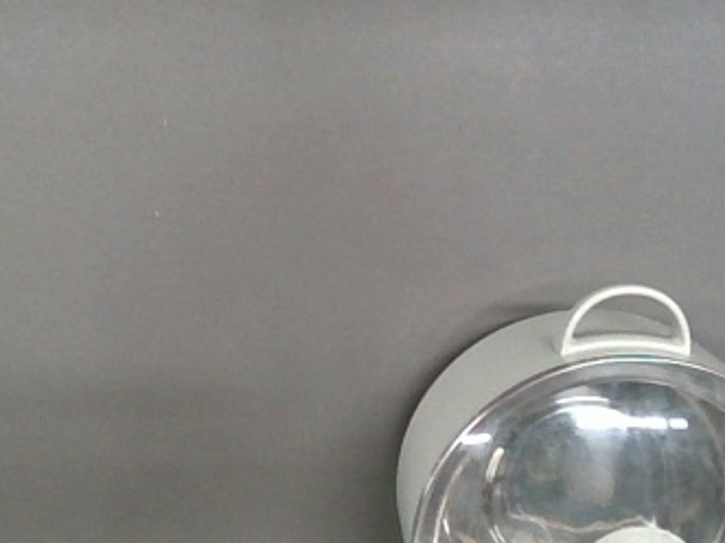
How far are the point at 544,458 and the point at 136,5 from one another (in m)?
0.405

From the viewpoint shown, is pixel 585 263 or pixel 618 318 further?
pixel 585 263

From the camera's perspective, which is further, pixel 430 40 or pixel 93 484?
pixel 93 484

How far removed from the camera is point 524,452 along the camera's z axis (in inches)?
22.37

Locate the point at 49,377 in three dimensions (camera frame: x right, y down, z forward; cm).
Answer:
(-22.5, 7.6, 59.4)

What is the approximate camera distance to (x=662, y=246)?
58.4 cm

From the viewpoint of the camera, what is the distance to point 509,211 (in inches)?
22.81

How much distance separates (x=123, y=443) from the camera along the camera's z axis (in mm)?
602

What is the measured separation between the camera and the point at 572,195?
0.578 metres

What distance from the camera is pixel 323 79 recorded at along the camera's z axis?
56.5 centimetres

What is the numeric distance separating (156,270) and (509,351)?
0.246 m

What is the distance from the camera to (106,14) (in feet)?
1.829

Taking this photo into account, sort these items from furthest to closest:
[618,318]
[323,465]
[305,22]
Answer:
[323,465] → [305,22] → [618,318]

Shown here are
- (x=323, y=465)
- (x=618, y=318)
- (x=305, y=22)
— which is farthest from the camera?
(x=323, y=465)

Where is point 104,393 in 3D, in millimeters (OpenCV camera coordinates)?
(-186, 87, 596)

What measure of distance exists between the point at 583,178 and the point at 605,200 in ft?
0.070

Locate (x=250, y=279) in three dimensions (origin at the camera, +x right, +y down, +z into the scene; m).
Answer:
(-0.078, 0.006, 0.585)

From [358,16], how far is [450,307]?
0.203m

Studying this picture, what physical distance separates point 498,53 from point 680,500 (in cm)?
31.8

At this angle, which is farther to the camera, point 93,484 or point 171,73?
point 93,484

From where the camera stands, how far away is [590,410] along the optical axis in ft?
1.823

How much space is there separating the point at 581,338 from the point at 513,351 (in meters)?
0.047

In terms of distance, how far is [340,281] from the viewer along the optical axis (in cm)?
58.6
